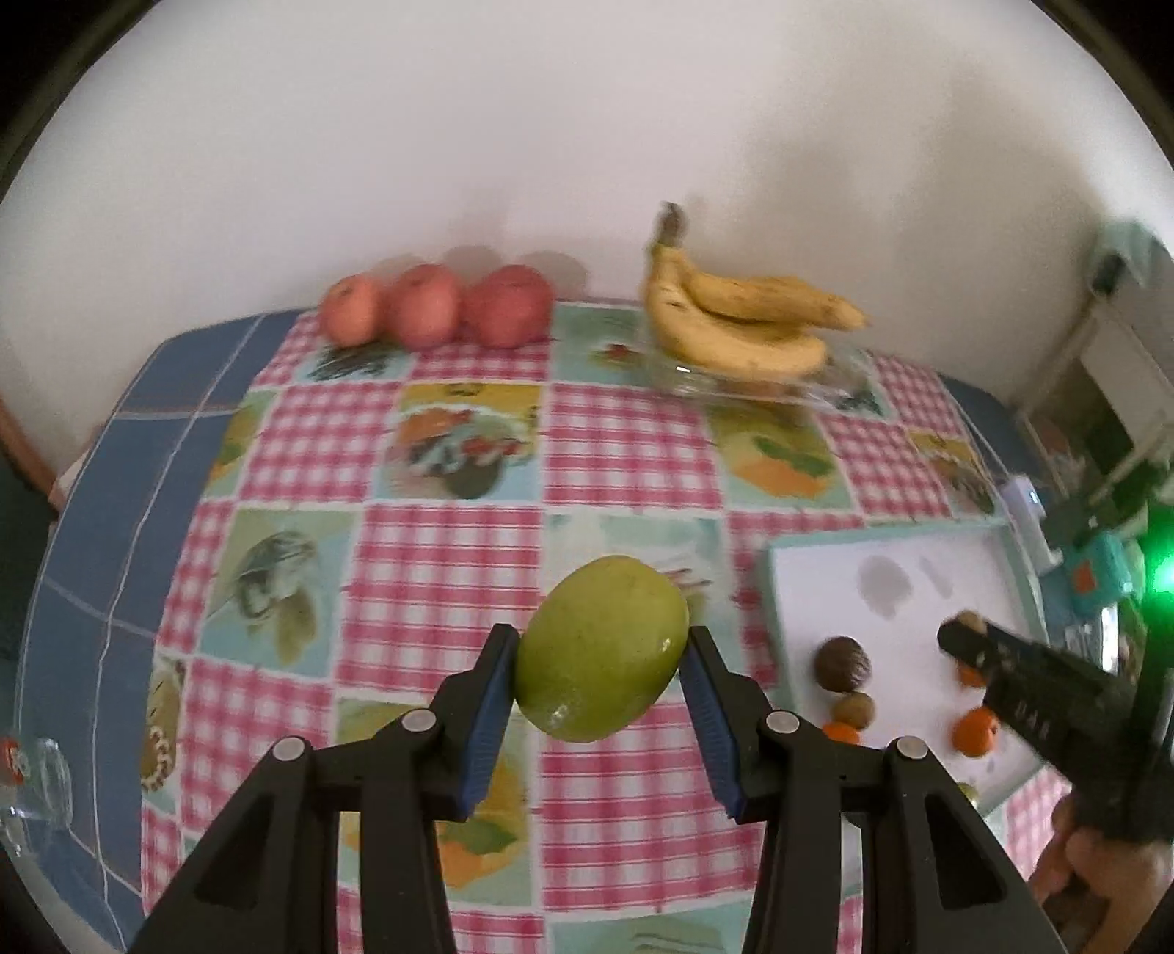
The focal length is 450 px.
With the green fruit at 601,647 as the reference, is the dark brown fruit at 841,660 to its left or right in the image? Answer: right
From the camera's view, to reach the white tray at 829,584, which way must the green fruit at 601,647 travel horizontally? Answer: right
From this view, does the green fruit at 601,647 appear narrower than 5.5cm? Answer: yes
Is the dark brown fruit at 841,660 supposed to come closer to the camera or go farther from the camera to get to the green fruit at 601,647? Answer: closer
Taking the white tray at 829,584 as the reference, is the green fruit at 601,647 closer or farther from the camera's point of view? Answer: closer
